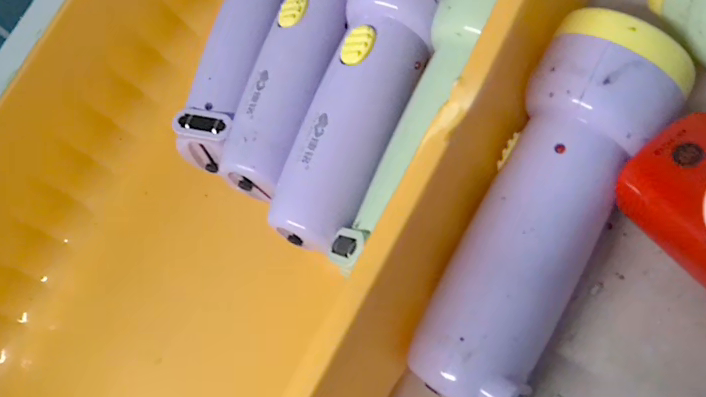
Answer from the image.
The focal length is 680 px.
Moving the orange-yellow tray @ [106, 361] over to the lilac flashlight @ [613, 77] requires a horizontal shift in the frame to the right.
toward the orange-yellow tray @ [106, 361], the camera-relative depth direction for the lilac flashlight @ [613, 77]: farther
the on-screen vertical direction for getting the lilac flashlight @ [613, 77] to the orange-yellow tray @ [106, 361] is down
